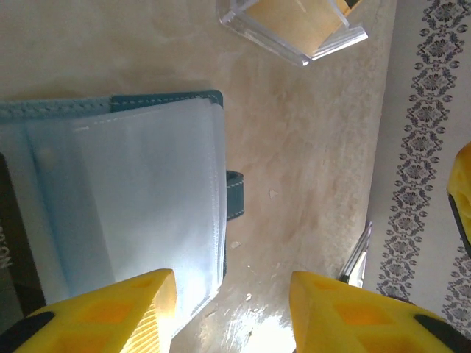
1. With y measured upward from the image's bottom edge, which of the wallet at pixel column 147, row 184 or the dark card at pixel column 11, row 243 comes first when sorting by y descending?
The wallet
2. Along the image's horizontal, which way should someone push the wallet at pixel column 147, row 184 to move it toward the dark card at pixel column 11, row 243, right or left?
Left
